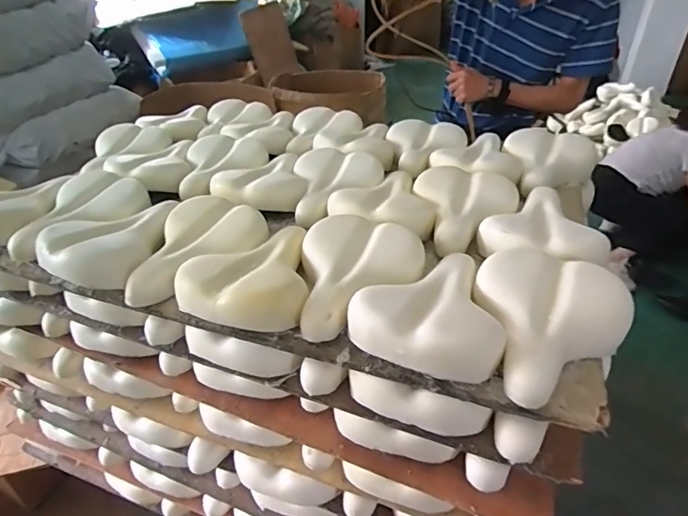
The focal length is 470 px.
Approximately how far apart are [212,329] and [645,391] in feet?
5.911

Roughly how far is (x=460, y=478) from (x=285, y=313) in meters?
0.327

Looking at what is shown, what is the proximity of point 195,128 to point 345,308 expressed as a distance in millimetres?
874

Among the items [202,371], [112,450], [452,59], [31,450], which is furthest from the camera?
[452,59]

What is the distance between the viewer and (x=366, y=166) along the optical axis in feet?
3.248

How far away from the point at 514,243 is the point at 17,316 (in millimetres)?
914

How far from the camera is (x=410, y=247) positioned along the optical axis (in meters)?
0.712

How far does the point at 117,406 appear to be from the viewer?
0.876m

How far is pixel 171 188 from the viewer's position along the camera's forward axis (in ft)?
3.220

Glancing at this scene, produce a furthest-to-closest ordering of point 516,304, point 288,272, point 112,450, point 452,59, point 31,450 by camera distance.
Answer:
point 452,59 > point 31,450 > point 112,450 > point 288,272 > point 516,304

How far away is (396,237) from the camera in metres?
0.722

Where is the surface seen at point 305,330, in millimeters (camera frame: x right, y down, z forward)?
(-52, 96, 618)

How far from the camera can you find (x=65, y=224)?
772 millimetres

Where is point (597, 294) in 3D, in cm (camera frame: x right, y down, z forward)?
(33.0, 4.7, 63.4)

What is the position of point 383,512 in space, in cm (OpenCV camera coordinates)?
(6.3, 41.1, 76.3)

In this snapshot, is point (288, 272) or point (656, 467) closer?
point (288, 272)

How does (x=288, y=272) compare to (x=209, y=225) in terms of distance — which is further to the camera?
(x=209, y=225)

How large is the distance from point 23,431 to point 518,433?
114.3 cm

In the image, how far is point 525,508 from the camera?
2.031ft

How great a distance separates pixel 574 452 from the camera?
58.2 centimetres

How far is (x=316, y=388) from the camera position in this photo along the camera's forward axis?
641 millimetres

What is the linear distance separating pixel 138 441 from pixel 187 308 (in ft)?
1.448

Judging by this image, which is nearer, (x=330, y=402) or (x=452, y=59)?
(x=330, y=402)
